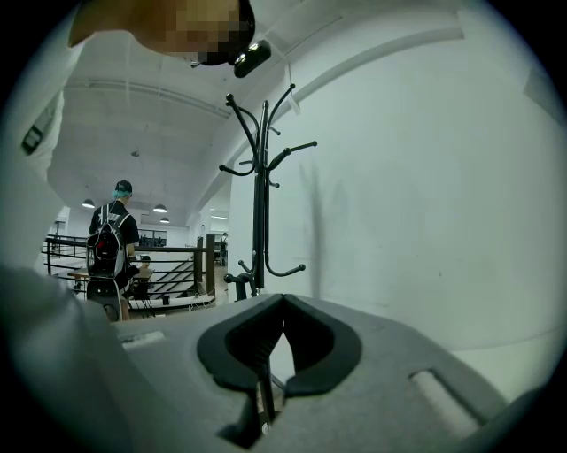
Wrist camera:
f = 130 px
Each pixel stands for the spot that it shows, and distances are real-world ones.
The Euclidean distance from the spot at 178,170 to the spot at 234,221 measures 4.55 m.
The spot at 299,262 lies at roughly 0.66 m from the camera.
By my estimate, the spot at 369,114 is 0.44 m from the camera.
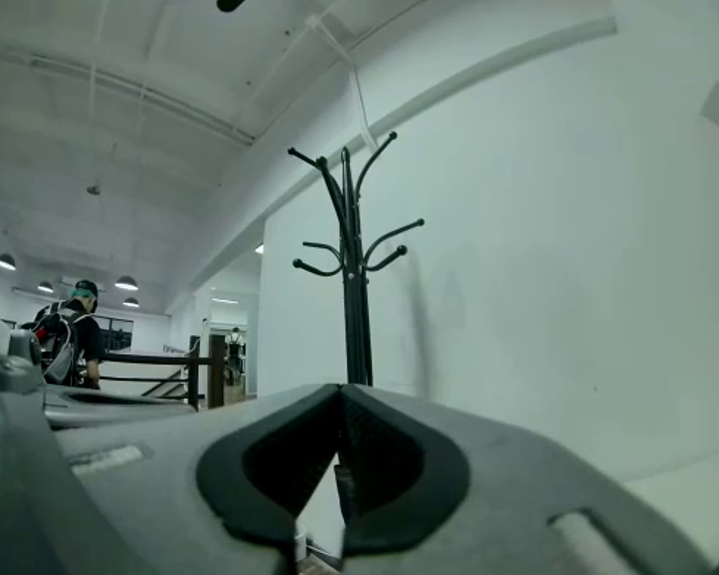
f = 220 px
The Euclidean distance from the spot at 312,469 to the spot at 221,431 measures 0.05 m.
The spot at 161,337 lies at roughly 5.05 m from the camera.
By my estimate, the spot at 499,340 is 0.56 m from the camera.
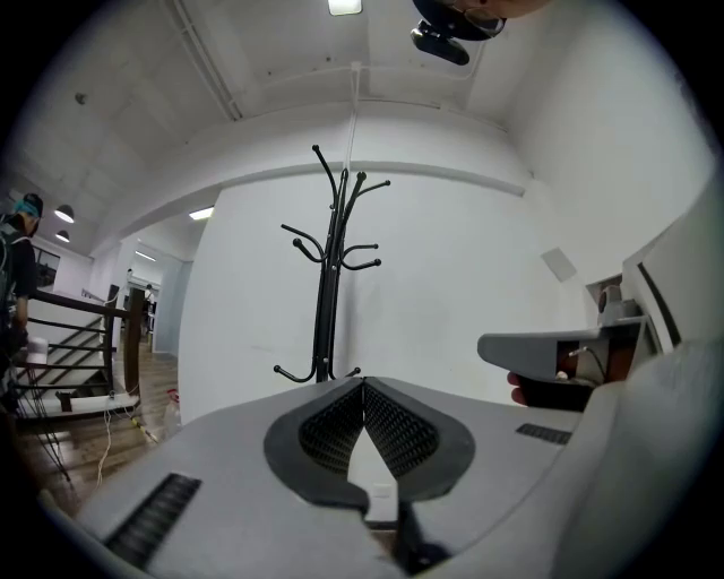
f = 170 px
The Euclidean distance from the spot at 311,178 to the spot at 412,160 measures 0.67 m.
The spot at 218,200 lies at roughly 1.04 m from the camera.
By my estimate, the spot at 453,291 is 0.76 m from the camera.
